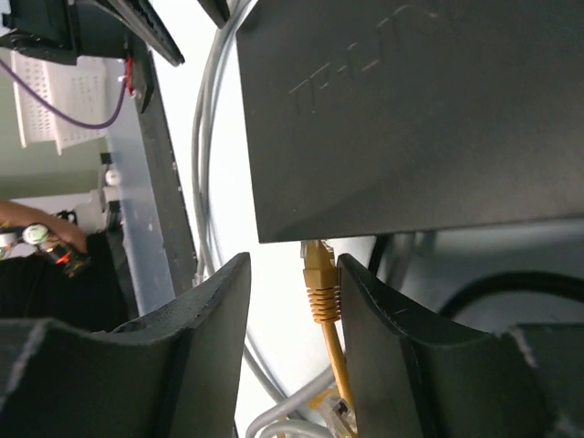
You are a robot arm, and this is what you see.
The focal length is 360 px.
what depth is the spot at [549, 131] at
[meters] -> 0.064 meters
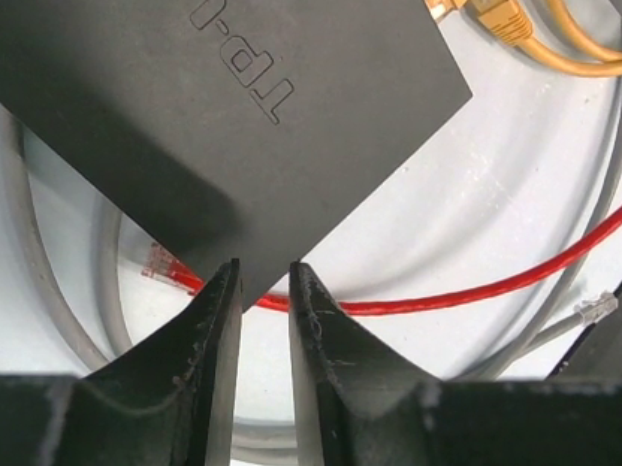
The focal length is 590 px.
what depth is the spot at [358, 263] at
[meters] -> 0.245 meters
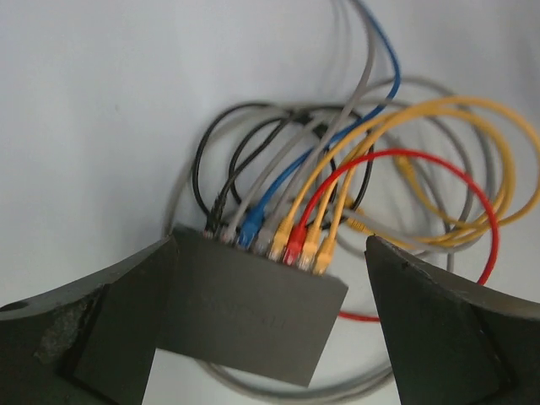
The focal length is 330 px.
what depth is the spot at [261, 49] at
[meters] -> 0.313 meters
